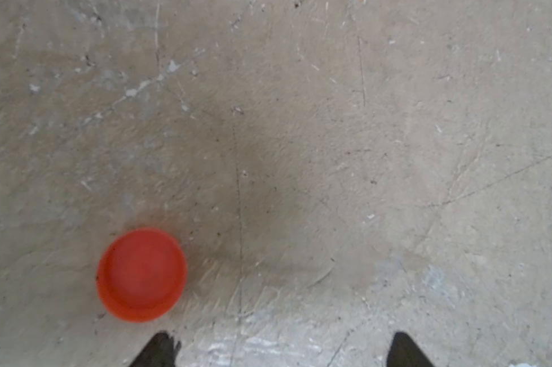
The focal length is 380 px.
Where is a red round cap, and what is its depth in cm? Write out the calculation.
Position in the image: (144, 265)
Endpoints: (127, 233), (155, 318)
Size in the image = √((155 − 127)² + (318 − 233)²) = 89 px
Physical size ≈ 2.7 cm
Depth = focal length × physical size ÷ size in the image = 380 × 2.7 ÷ 89 = 11.5 cm
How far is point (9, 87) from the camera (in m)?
0.12
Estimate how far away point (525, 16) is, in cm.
17.2
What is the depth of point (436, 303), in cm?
15.0
